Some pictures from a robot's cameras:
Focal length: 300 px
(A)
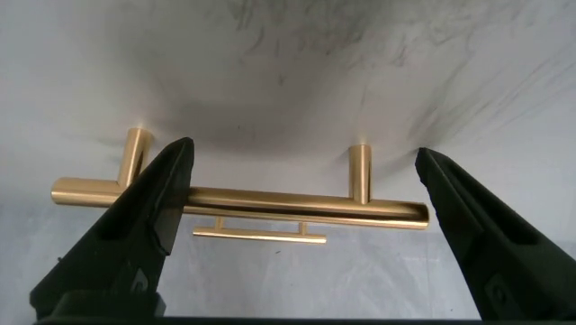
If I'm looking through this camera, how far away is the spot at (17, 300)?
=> 18.7 inches.
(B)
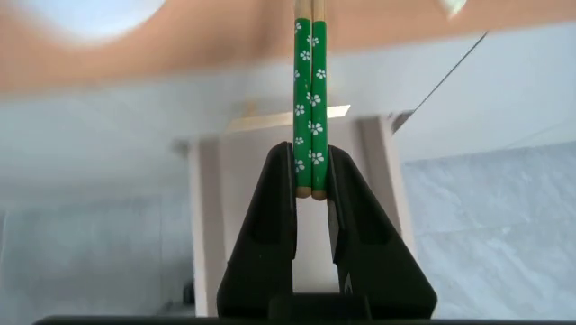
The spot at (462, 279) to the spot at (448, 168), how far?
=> 13.9 inches.
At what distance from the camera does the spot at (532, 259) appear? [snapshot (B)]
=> 36.4 inches.
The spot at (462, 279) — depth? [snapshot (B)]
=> 36.3 inches.
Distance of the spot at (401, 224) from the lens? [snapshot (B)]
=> 18.6 inches.
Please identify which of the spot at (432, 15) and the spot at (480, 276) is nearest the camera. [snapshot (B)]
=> The spot at (432, 15).
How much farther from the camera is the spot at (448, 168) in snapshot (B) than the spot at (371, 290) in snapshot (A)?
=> 18.8 inches.
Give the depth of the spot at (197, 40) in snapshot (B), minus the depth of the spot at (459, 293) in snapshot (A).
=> -10.2 inches.
